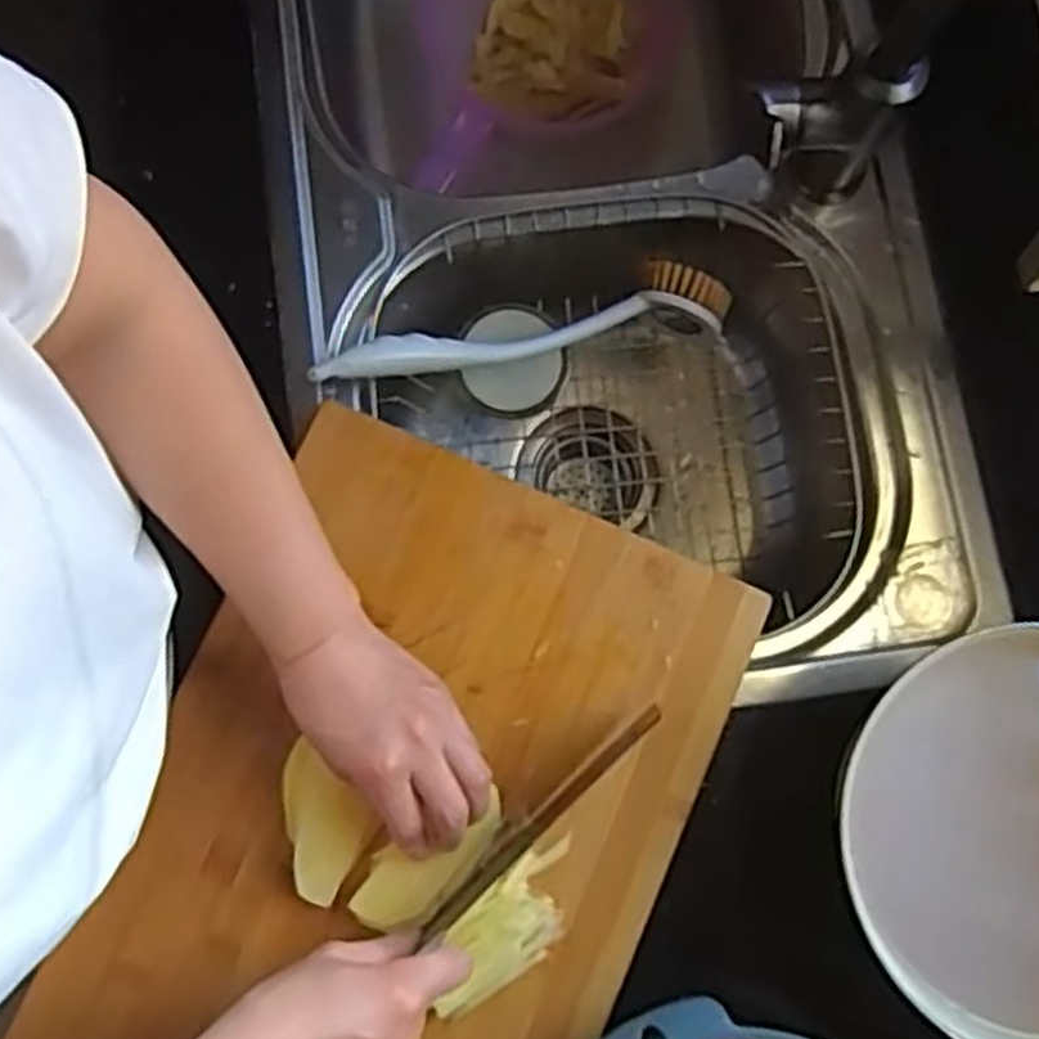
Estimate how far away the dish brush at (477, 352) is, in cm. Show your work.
Edge pixels: (316, 365), (731, 301)
True size across the view ≈ 27.6 cm
Apparent size = √((731 − 316)² + (365 − 301)²) = 420 px
Focal length ≈ 1030 px
Distance = focal length × true size ÷ apparent size = 1030 × 27.6 ÷ 420 = 67.7 cm
